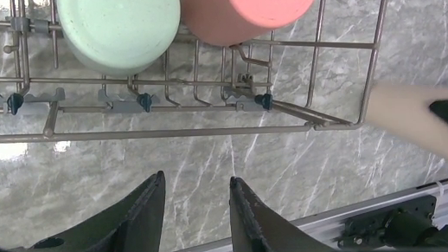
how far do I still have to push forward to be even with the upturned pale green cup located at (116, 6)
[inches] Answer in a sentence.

For the fingertips to be even with the upturned pale green cup located at (116, 6), the arm must advance 3.0 inches.

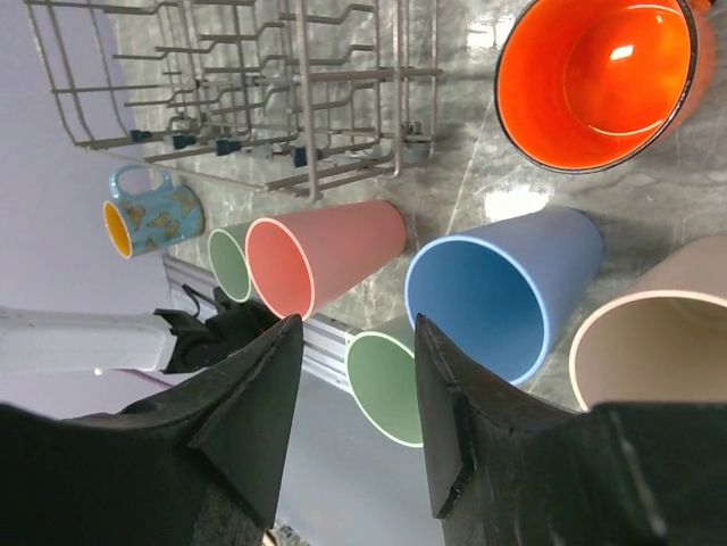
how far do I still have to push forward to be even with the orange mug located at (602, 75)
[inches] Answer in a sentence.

For the fingertips to be even with the orange mug located at (602, 75), the arm must advance 7.1 inches.

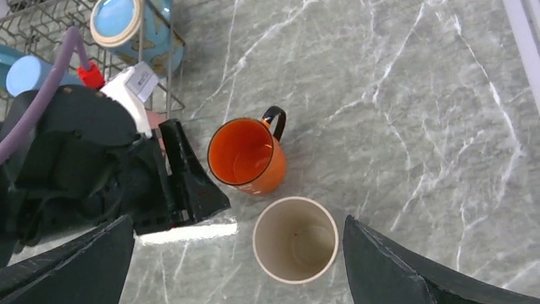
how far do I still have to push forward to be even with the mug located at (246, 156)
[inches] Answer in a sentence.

For the fingertips to be even with the mug located at (246, 156), the arm must advance 11.5 inches.

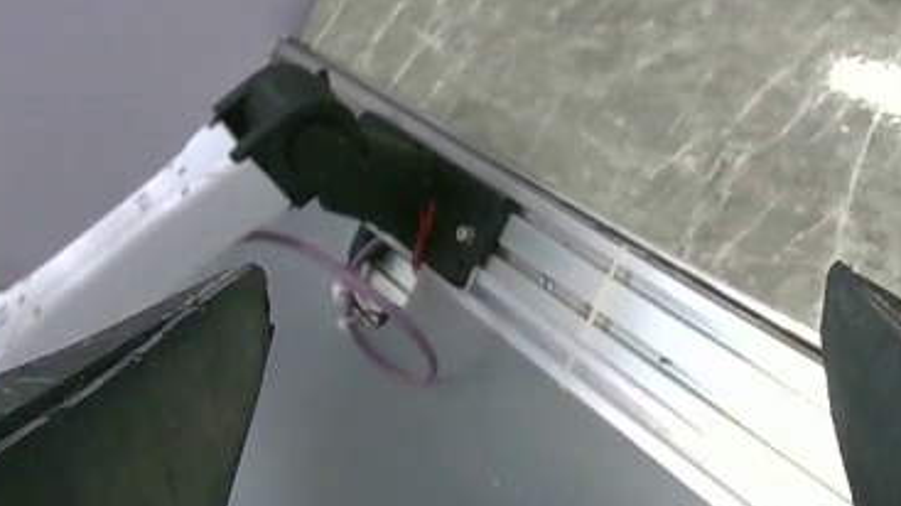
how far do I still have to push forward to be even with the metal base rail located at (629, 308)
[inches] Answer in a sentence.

For the fingertips to be even with the metal base rail located at (629, 308), the arm must advance 8.3 inches.

